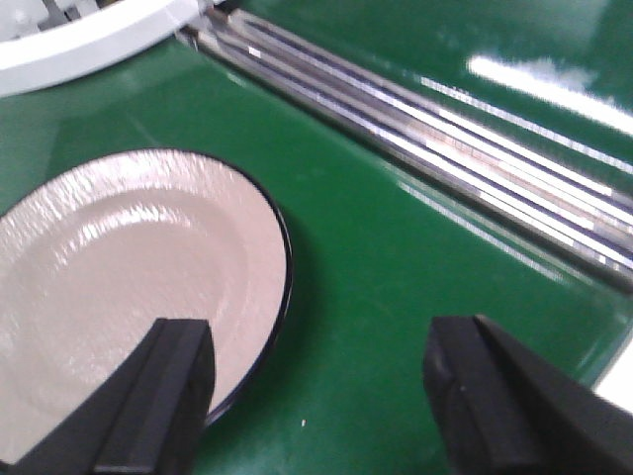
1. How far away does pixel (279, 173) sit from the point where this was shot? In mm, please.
406 mm.
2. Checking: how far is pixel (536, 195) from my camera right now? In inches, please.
14.9 in.
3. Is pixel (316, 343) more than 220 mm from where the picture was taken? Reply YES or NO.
YES.
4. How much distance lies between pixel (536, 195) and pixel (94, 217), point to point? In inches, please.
13.1 in.
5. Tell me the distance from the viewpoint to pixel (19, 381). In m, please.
0.298 m.
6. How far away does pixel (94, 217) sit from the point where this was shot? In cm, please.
36.1 cm.
